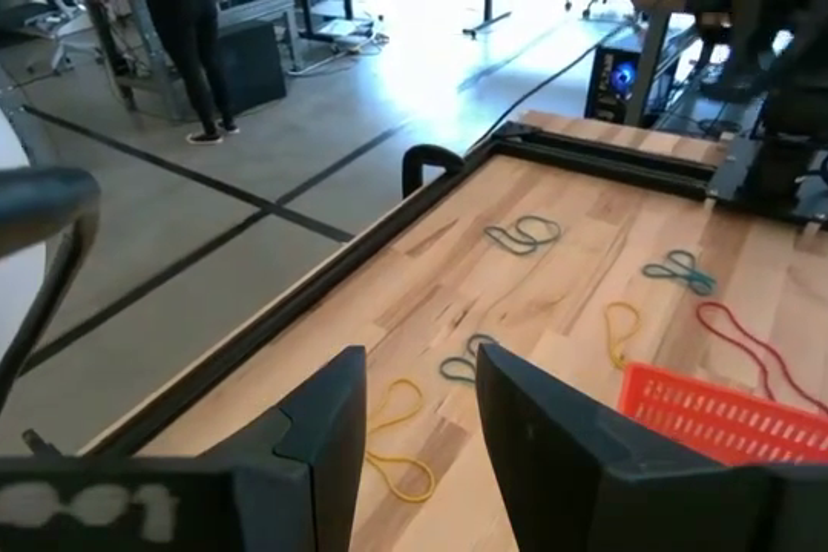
[INFO] axial distance tip to the small red perforated plastic basket seen at <742, 430> (cm): 21.2
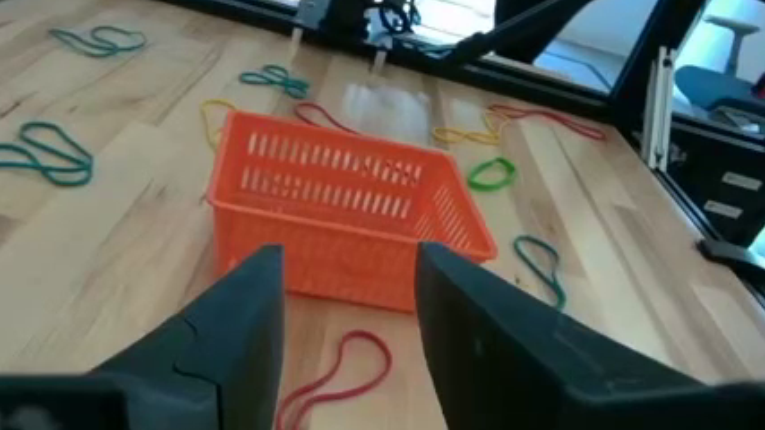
[INFO] axial distance tip to the small red perforated plastic basket seen at <332, 192> (cm): 27.2
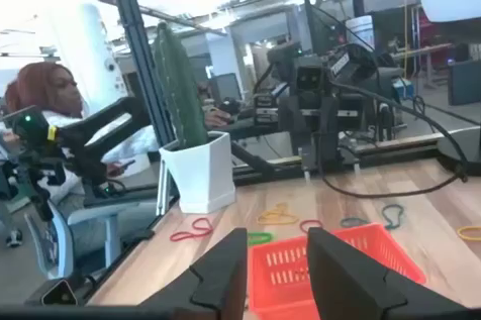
[INFO] axial distance tip to the small red perforated plastic basket seen at <282, 269> (cm): 22.9
